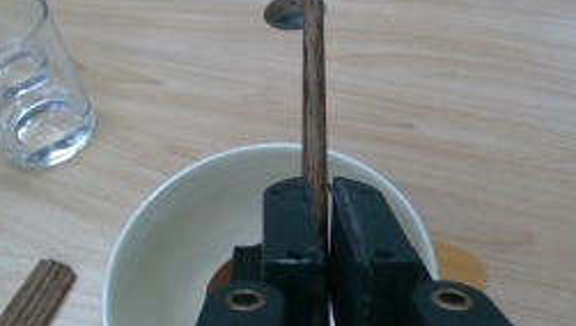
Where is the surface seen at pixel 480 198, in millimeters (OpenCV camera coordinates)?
(103, 19, 270)

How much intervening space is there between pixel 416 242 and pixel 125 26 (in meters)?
0.32

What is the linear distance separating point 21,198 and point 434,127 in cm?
25.6

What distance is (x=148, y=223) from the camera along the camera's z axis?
0.660ft

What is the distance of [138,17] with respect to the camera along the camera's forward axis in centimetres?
41.4

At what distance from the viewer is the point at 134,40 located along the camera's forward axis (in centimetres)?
39.3

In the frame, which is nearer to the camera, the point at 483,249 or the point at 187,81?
the point at 483,249

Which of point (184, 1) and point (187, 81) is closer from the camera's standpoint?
point (187, 81)

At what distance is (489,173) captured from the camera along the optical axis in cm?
28.0

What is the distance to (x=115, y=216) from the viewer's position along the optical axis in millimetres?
285

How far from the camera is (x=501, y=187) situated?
0.27 metres

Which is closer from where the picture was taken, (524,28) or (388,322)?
(388,322)

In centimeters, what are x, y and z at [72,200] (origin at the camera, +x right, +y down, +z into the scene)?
(-13.0, 2.3, 29.5)

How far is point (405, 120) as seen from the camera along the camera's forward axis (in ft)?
1.02

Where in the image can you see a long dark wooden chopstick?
[313,40]

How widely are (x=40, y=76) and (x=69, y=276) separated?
11.2cm

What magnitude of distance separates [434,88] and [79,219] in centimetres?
23.5

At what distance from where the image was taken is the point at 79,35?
405mm

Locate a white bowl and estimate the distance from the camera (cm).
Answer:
(154, 246), 20.4 cm
